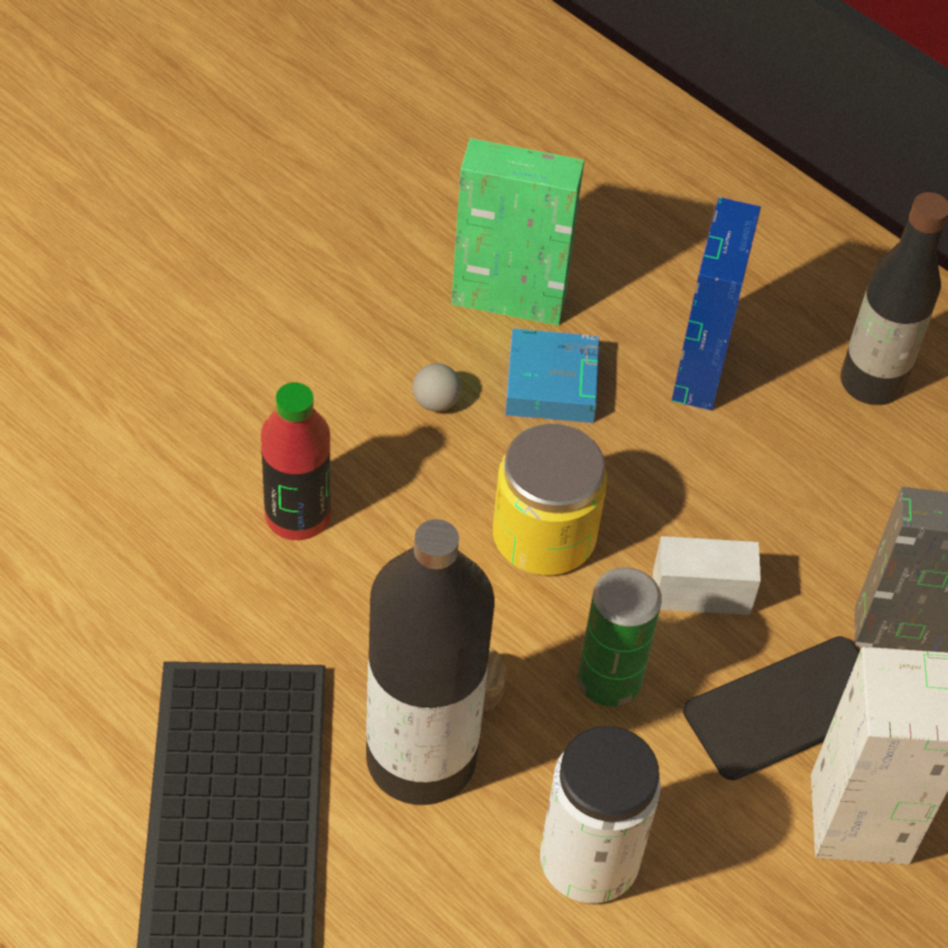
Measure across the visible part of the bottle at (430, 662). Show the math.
Actual size: about 8.6 cm
Edges: (367, 660), (487, 664)
Size in pixels = sqrt((487 - 367)^2 + (664 - 660)^2) = 120 px
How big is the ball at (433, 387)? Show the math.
Actual size: about 4.1 cm
Edges: (412, 387), (460, 387)
Size in pixels = 460 - 412 = 48 px
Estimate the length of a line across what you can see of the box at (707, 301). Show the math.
Actual size: about 3.7 cm
Edges: (693, 298), (735, 308)
Size in pixels = sqrt((735 - 693)^2 + (308 - 298)^2) = 43 px
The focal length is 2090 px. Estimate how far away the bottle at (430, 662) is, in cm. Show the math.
Depth = focal length * actual size / size in pixels = 2090 * 8.6 / 120 = 149.8 cm
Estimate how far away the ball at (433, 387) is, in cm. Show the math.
Depth = focal length * actual size / size in pixels = 2090 * 4.1 / 48 = 178.5 cm
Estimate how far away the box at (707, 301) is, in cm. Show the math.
Depth = focal length * actual size / size in pixels = 2090 * 3.7 / 43 = 179.8 cm
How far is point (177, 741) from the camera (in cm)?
163.2
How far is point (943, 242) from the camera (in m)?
2.08
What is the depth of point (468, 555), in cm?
176.8
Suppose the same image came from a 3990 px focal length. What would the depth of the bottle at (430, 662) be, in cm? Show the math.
Depth = focal length * actual size / size in pixels = 3990 * 8.6 / 120 = 285.9 cm
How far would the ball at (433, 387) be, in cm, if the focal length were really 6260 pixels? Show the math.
Depth = focal length * actual size / size in pixels = 6260 * 4.1 / 48 = 534.7 cm
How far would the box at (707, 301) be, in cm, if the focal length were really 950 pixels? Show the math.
Depth = focal length * actual size / size in pixels = 950 * 3.7 / 43 = 81.7 cm
